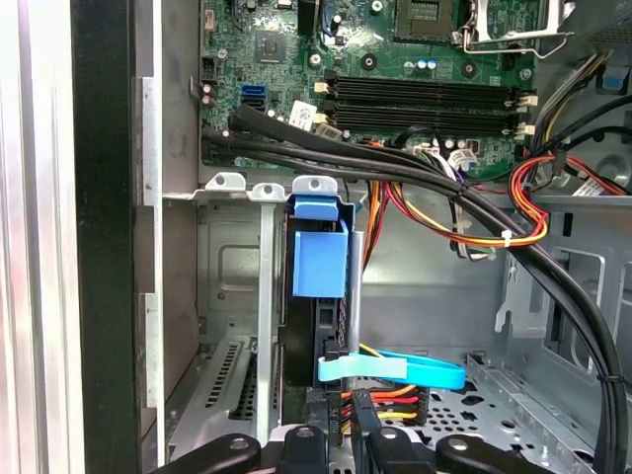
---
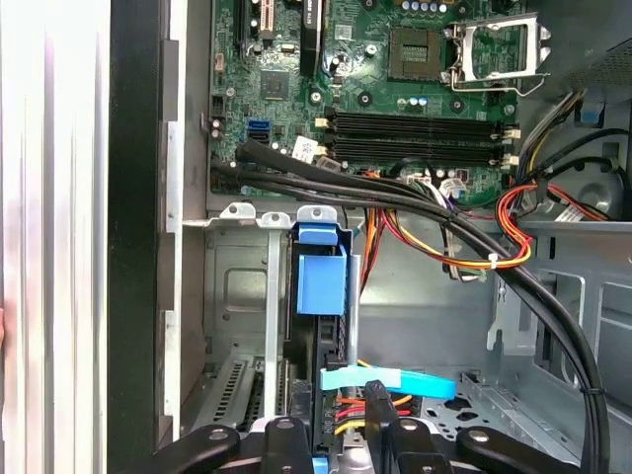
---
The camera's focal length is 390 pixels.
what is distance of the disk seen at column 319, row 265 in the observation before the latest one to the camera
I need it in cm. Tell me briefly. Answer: About 15.5 centimeters.
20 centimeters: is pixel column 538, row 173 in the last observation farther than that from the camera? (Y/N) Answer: Y
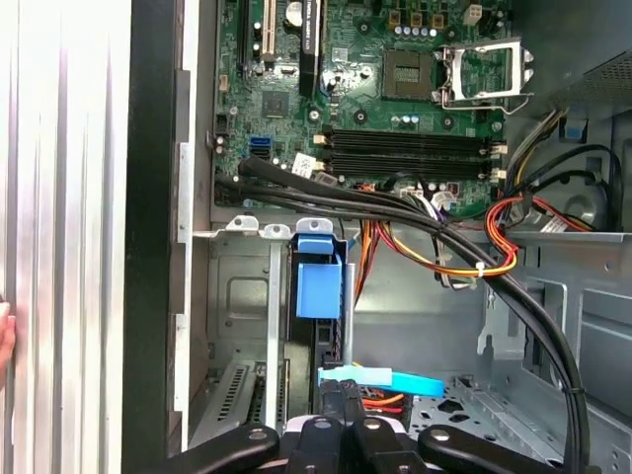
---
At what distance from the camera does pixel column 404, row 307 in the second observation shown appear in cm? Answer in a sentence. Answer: It's about 33.7 centimeters away.
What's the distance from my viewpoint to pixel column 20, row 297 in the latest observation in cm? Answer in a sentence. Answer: The depth is 33.1 centimeters.
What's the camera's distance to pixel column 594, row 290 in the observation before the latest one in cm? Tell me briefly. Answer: Close to 22.8 centimeters.
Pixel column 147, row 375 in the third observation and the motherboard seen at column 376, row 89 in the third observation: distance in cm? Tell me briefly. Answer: Approximately 27.4 centimeters.
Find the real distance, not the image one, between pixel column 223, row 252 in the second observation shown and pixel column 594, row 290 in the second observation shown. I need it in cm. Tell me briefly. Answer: Somewhere around 26.0 centimeters.
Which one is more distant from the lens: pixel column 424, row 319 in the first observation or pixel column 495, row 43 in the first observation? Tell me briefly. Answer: Probably pixel column 424, row 319 in the first observation.
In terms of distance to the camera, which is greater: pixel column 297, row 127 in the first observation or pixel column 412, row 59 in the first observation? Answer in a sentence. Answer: The farther one is pixel column 412, row 59 in the first observation.
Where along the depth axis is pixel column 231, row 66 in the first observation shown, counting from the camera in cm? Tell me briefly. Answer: Approximately 27.6 centimeters.
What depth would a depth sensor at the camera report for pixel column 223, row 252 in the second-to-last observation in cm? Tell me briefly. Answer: Maybe 32.3 centimeters.
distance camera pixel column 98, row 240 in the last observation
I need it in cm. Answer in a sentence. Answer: Its depth is about 33.4 centimeters.
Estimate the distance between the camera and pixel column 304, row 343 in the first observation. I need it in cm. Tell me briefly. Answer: Around 16.2 centimeters.
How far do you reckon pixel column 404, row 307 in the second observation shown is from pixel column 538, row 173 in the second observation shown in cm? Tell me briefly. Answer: Just about 15.3 centimeters.
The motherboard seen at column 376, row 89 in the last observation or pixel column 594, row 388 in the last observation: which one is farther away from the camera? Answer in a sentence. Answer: It's the motherboard seen at column 376, row 89 in the last observation.
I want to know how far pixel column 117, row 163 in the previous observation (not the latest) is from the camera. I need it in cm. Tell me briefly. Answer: About 14.8 centimeters from the camera.
